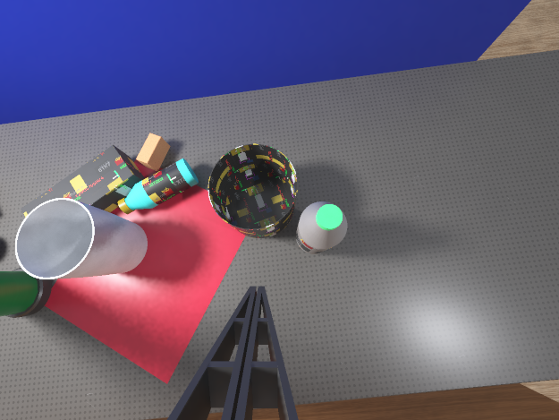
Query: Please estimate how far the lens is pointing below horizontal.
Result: 76°
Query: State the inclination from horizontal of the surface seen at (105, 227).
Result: 89°
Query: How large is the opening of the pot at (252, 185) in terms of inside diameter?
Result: 13.7 cm
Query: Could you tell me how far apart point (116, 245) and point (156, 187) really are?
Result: 12.2 cm
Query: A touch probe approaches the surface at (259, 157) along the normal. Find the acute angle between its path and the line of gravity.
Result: 89°
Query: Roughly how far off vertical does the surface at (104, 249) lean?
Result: 1°
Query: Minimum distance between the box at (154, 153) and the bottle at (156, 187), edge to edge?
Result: 2.3 cm
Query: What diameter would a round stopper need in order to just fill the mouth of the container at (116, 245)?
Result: 10.8 cm
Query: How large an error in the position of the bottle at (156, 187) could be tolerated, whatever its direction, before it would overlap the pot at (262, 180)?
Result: 5.6 cm
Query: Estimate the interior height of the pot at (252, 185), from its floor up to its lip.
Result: 10.8 cm
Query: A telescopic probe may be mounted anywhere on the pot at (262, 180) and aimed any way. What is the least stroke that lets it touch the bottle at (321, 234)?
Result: 1.9 cm
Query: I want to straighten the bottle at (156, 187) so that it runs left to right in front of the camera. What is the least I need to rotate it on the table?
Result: 30°
